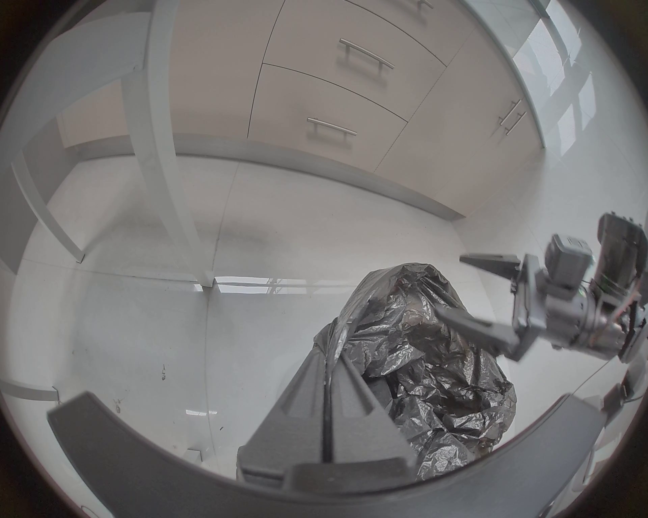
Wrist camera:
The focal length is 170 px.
Can you tell if pixel (357, 256) is closer to the camera than pixel (381, 216)?
yes
Does pixel (367, 181) lie beyond 50 cm of the camera?
yes
Would pixel (271, 353) be more than 50 cm from the camera in this shot?
no
How far is it from pixel (381, 216) over to pixel (399, 122)?
about 35.2 cm
which one is more distant pixel (468, 208) or pixel (378, 141)
pixel (468, 208)
